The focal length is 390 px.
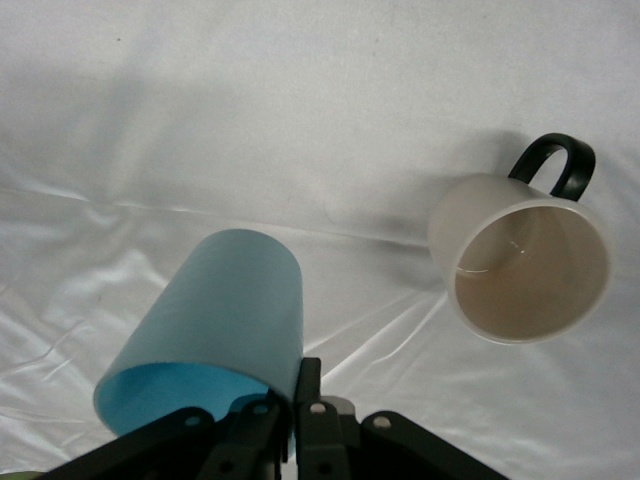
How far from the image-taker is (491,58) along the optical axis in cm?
25.6

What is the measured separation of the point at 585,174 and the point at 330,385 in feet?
0.888

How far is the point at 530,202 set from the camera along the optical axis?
0.682ft

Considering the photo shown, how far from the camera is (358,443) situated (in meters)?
0.109

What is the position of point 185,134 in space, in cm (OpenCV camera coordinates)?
(-10.2, -8.1, 28.5)

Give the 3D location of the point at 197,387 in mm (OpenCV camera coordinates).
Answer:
(-58, 66, 177)

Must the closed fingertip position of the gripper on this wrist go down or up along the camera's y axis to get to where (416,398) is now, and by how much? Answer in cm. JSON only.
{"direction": "down", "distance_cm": 8.5}

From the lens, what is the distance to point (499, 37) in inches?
9.91

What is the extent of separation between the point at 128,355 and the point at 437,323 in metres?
0.272

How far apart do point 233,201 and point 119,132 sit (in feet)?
0.319

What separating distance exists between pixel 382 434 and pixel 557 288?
0.205 m

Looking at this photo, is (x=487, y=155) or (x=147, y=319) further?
(x=487, y=155)

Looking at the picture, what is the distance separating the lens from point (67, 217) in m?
0.315

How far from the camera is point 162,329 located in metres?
0.125

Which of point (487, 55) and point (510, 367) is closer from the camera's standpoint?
point (487, 55)

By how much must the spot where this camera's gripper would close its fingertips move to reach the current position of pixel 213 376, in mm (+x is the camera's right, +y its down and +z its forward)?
(-41, 0, 18)

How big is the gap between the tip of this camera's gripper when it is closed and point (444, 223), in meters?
0.155

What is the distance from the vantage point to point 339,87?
268 mm

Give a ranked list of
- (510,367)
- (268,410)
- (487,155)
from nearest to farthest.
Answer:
(268,410) → (487,155) → (510,367)

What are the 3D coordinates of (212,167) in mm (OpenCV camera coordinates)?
(-84, -58, 294)

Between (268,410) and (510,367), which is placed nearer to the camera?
(268,410)

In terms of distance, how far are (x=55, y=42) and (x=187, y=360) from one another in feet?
0.896

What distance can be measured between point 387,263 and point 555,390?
207 mm

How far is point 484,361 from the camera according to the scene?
0.349 meters

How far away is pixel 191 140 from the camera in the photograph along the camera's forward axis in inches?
11.29

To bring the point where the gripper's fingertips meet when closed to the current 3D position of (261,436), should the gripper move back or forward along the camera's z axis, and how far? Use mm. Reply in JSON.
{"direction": "back", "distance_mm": 63}

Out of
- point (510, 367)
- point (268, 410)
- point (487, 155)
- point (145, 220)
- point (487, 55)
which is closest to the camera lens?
point (268, 410)
